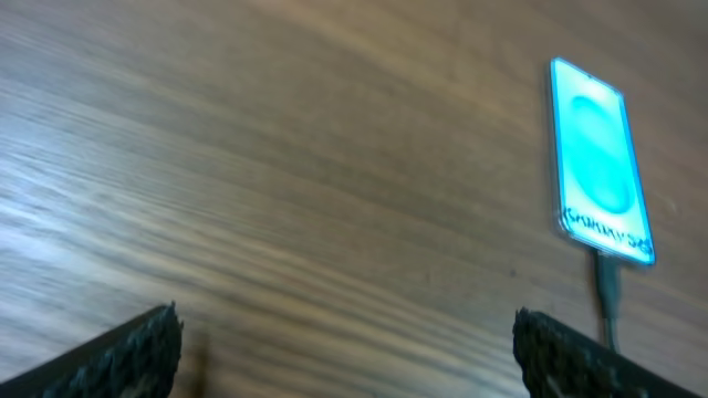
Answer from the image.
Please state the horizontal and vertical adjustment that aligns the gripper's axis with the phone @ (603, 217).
right: 14.8 centimetres / down: 2.9 centimetres
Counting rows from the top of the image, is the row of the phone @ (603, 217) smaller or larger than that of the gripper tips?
smaller
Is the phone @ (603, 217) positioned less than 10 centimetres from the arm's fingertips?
no
